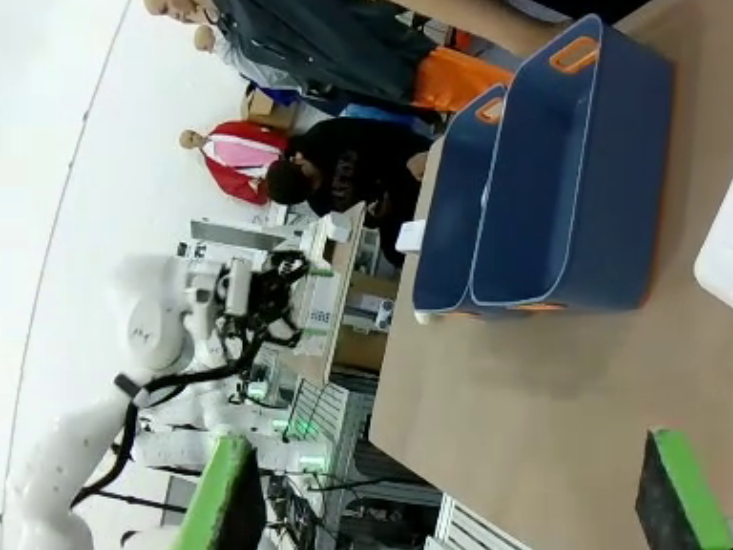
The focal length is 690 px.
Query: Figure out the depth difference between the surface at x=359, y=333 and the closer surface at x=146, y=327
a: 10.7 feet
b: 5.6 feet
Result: b
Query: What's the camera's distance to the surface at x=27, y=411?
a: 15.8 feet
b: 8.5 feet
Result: a
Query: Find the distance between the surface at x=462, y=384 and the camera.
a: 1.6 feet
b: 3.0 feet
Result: b
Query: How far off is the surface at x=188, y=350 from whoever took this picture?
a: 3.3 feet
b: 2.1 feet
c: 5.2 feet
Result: a
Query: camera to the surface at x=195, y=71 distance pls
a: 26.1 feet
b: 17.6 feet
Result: b
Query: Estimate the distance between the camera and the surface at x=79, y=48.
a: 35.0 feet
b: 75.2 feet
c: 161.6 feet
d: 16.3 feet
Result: d
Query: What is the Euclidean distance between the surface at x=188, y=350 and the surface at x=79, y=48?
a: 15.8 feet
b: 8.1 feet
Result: a
